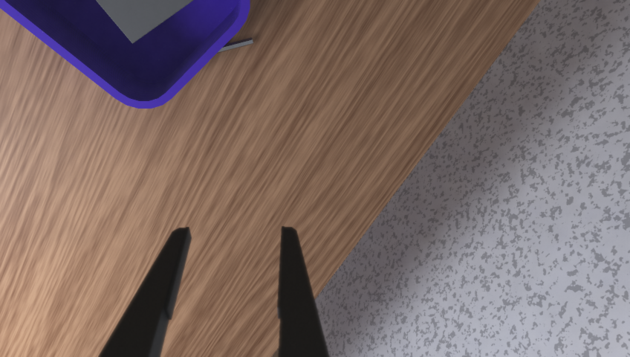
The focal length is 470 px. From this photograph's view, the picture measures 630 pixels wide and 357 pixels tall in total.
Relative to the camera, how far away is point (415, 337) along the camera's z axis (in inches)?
31.45

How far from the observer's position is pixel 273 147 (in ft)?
1.393

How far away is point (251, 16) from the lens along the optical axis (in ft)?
1.196

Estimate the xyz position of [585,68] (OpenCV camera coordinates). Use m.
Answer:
(0.413, -0.168, 0.712)

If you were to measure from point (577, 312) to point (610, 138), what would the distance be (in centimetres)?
23.7

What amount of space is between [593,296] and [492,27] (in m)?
0.369

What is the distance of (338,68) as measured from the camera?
0.397m

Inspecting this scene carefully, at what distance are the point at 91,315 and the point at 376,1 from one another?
16.42 inches

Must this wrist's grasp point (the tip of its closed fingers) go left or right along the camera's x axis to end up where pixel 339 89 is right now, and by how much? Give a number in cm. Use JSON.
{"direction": "right", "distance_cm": 4.2}

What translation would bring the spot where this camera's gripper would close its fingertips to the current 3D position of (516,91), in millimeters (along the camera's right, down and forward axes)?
(377, -168, 702)

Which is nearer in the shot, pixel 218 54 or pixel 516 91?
pixel 218 54

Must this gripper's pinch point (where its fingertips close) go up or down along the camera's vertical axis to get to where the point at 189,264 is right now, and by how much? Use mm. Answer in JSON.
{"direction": "down", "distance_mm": 74}

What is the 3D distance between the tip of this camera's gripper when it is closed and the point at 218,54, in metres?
0.284

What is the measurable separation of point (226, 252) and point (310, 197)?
0.341 feet

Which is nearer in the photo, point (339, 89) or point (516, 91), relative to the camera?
point (339, 89)

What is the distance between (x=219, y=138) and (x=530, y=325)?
48.7 cm

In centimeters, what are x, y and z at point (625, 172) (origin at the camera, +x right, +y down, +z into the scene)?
(39.5, -0.7, 59.3)

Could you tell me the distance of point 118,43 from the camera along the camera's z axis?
0.356 meters

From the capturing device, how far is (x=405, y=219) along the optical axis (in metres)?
0.957

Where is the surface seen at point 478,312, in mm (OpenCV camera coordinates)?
(248, 203, 704)

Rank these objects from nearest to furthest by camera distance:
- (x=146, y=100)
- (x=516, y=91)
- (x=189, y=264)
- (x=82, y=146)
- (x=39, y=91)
1. (x=146, y=100)
2. (x=39, y=91)
3. (x=82, y=146)
4. (x=189, y=264)
5. (x=516, y=91)

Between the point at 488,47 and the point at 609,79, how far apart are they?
37.2 cm

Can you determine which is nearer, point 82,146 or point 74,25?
point 74,25

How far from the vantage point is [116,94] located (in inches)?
12.93

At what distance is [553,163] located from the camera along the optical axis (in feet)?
2.277

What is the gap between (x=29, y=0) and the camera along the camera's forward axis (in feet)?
1.033

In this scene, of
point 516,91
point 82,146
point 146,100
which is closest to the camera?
point 146,100
